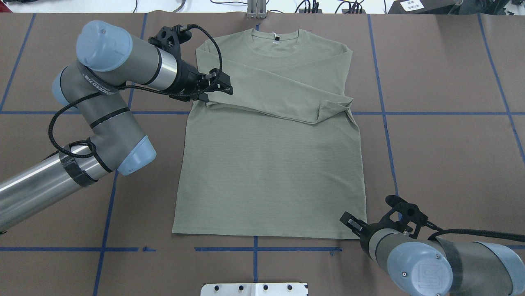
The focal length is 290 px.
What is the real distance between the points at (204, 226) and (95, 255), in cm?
28.6
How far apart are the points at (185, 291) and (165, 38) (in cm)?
59.6
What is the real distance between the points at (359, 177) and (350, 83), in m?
0.316
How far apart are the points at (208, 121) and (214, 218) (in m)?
0.297
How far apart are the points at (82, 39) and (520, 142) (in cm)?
114.9
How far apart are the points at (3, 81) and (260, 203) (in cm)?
92.5
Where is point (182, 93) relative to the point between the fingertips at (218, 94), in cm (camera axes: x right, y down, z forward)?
-5.4, 2.1, -13.3
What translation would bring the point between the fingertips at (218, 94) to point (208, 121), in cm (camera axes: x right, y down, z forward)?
-5.6, 5.1, 16.3
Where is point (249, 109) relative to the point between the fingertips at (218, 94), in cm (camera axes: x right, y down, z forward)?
7.0, 1.6, 17.2
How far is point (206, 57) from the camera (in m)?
0.966
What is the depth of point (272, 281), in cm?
72.2
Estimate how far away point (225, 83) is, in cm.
63.4
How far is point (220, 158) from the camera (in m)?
0.844
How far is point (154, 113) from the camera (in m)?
0.894
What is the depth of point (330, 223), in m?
0.780
